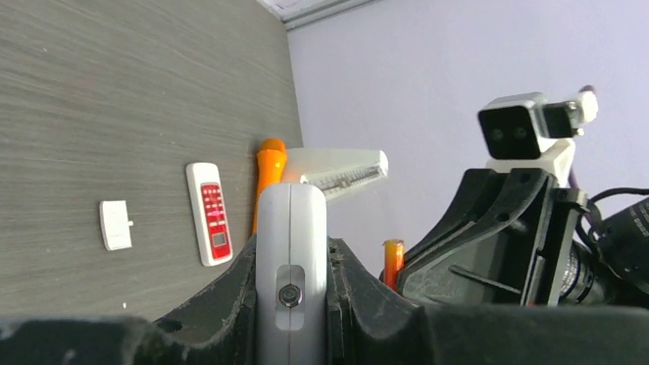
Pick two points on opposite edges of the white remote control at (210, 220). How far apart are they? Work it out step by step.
Actual span ≈ 13.2 cm
Edge pixels: (200, 163), (218, 263)
Span in the image = √((218 − 200)² + (263 − 163)²) = 102 px
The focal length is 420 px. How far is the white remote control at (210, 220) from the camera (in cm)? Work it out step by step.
Depth = focal length × actual span ÷ span in the image = 420 × 13.2 ÷ 102 = 54.4 cm
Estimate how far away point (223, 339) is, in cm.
6.6
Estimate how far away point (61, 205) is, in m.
0.38
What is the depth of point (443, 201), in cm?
83.9
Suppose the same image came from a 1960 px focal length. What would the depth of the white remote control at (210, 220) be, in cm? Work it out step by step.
Depth = focal length × actual span ÷ span in the image = 1960 × 13.2 ÷ 102 = 253.6 cm
